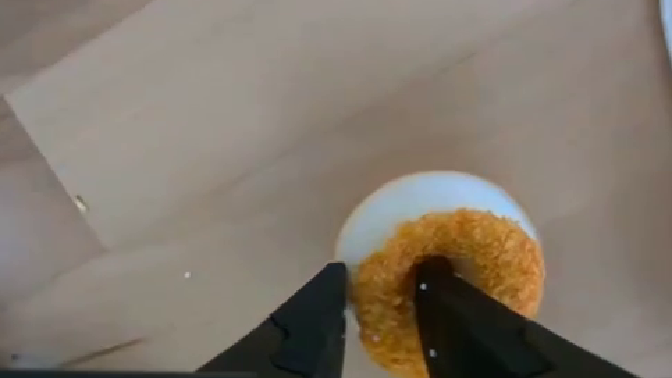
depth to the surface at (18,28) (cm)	9.9
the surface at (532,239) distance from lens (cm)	9.5
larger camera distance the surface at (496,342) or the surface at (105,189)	surface at (105,189)
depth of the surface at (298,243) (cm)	11.2
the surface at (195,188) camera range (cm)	10.8
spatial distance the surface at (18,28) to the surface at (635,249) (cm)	15.7
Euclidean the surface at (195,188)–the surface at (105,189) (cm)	2.2
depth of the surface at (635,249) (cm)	11.6
